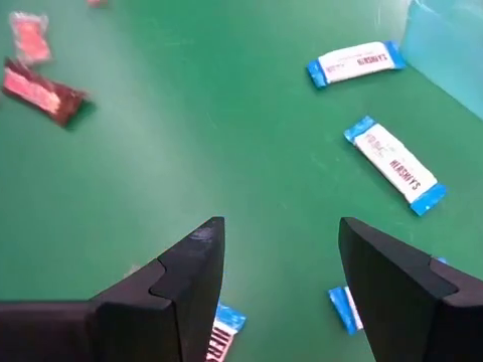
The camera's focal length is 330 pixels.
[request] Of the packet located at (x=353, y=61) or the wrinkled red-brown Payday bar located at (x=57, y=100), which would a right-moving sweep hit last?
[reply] the packet
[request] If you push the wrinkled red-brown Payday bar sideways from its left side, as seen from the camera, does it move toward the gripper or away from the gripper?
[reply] toward the gripper
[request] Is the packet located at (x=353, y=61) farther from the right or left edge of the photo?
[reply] left
